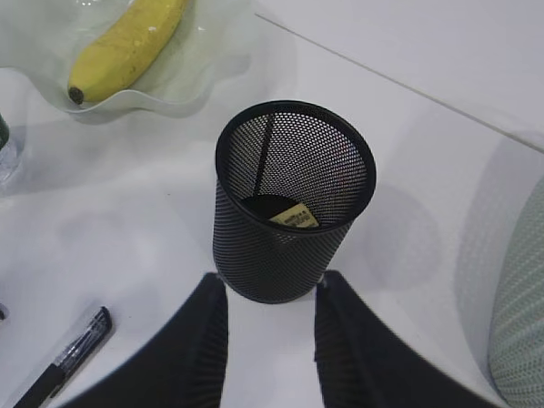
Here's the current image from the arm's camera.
Prompt: How far back from the lens is the pen holder near x=292, y=203?
Response: Roughly 32.2 cm.

Prompt: Do you think the spot at x=164, y=322 or the spot at x=15, y=106 is closer to the camera?
Response: The spot at x=164, y=322.

Prompt: I need to know: is the spot at x=342, y=170 over 30 cm from the camera? (Y/N)
Response: N.

Prompt: Give the 3D distance separating the spot at x=216, y=135 and the pen holder near x=292, y=203.
Response: Roughly 8.9 cm.

